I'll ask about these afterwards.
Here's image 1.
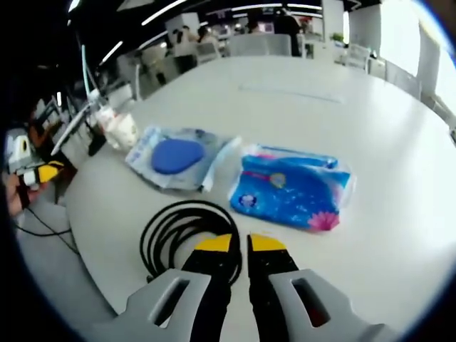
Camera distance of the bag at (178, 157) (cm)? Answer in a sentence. The distance from the camera to the bag at (178, 157) comes out to 23.0 cm.
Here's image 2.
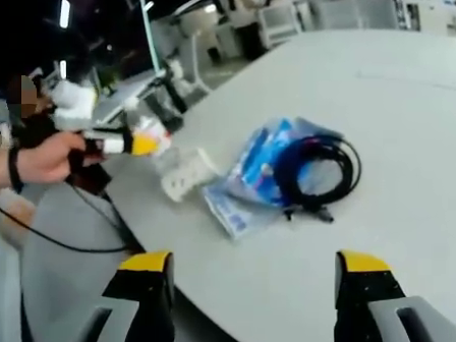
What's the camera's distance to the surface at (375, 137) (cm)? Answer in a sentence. From where the picture was taken, the surface at (375, 137) is about 27.6 cm away.
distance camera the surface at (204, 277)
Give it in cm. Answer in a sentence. From the viewpoint of this photo, the surface at (204, 277) is 23.8 cm away.
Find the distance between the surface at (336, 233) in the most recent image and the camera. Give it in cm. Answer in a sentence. The distance from the camera to the surface at (336, 233) in the most recent image is 20.9 cm.
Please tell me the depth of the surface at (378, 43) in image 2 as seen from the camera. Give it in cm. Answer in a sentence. From where the picture was taken, the surface at (378, 43) in image 2 is about 53.8 cm away.
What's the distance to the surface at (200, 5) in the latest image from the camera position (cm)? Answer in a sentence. From the lens, the surface at (200, 5) in the latest image is about 359.9 cm away.
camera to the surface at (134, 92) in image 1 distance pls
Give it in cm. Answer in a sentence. From the lens, the surface at (134, 92) in image 1 is about 118.1 cm away.
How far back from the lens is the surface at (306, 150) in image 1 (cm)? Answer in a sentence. The camera sees the surface at (306, 150) in image 1 at a depth of 21.1 cm.
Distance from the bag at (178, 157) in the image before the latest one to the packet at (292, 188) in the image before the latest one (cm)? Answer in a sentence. Measured in 3D, the distance from the packet at (292, 188) in the image before the latest one to the bag at (178, 157) in the image before the latest one is 17.4 cm.
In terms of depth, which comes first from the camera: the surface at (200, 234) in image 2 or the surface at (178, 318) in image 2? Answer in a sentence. Of the two, the surface at (200, 234) in image 2 and the surface at (178, 318) in image 2, the one nearest the camera is the surface at (178, 318) in image 2.
